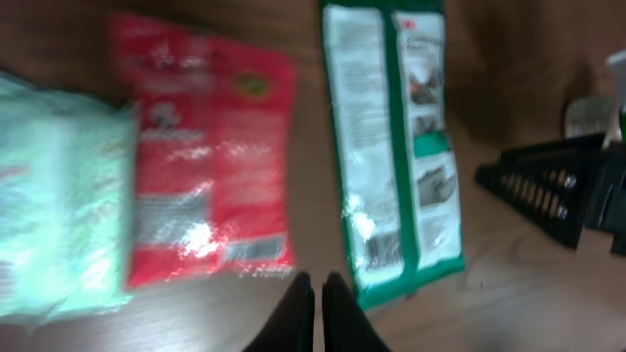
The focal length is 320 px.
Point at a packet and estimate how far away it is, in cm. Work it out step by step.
Pixel: (211, 83)
Edges: (200, 34), (216, 271)
Apparent span = sqrt((216 - 200)^2 + (271 - 34)^2) = 238 px
Real span: about 15.8 cm
Depth = focal length * real span / apparent span = 320 * 15.8 / 238 = 21.2 cm
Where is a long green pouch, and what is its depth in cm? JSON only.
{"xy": [383, 34], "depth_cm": 27.0}
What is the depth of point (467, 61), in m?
0.34
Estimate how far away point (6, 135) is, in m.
0.15
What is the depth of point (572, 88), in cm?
43.6
